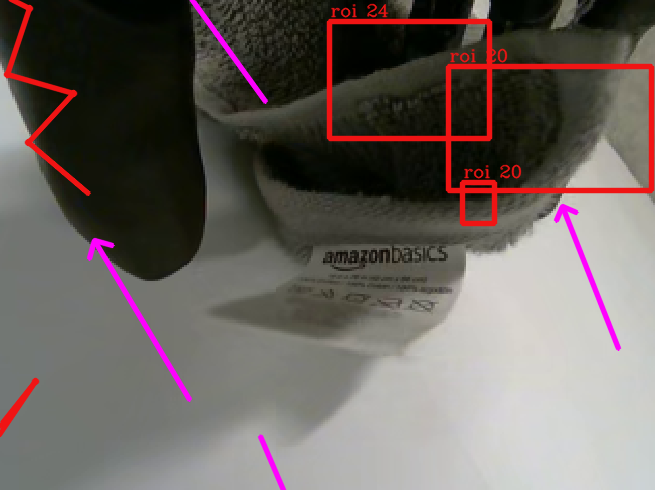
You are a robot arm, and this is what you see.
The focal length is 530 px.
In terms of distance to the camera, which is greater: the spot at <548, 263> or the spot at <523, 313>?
the spot at <548, 263>
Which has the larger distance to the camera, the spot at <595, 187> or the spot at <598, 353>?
the spot at <595, 187>
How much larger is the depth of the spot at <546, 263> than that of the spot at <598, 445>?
6.7 centimetres
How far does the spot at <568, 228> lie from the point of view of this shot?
33.8 centimetres
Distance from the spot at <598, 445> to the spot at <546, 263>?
9.9 centimetres
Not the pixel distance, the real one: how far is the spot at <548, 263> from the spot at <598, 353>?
5.3 centimetres
